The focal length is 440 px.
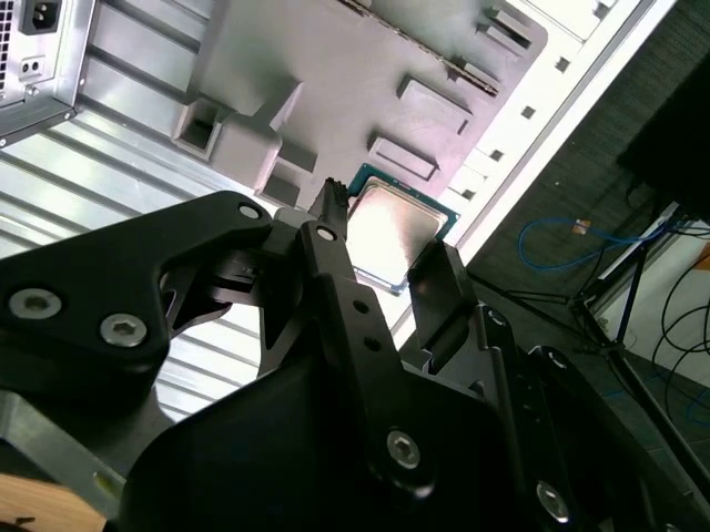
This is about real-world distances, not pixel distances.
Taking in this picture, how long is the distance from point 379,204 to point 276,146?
82mm

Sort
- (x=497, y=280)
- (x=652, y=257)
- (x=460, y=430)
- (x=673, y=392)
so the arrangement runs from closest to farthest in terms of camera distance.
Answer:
(x=460, y=430) → (x=652, y=257) → (x=497, y=280) → (x=673, y=392)

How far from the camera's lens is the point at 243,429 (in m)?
0.065

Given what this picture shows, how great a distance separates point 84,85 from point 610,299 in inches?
54.80

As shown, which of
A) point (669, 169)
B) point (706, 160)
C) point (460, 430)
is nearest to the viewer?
point (460, 430)

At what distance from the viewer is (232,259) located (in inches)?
4.26

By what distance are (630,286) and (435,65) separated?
1.113 meters

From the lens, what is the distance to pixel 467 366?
113 millimetres

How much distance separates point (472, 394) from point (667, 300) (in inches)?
60.28

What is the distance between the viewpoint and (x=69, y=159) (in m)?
0.367

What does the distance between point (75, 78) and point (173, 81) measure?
7.0 cm

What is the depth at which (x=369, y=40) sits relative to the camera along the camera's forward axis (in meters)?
0.313

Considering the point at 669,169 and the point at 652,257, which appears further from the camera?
the point at 652,257

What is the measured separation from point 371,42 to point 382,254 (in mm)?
213

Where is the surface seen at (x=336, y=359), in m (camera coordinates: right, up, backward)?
(-0.003, -0.018, -0.080)

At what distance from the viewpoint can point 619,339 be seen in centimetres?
111.2

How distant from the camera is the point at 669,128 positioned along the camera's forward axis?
113.7cm

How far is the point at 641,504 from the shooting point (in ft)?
0.287

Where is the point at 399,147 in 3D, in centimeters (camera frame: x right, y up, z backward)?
(3.6, 9.0, -34.5)

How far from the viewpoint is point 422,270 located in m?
0.167

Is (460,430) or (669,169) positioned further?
(669,169)

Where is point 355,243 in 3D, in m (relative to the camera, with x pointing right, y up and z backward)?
(0.001, 0.007, -0.165)

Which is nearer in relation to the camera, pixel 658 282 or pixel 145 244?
pixel 145 244
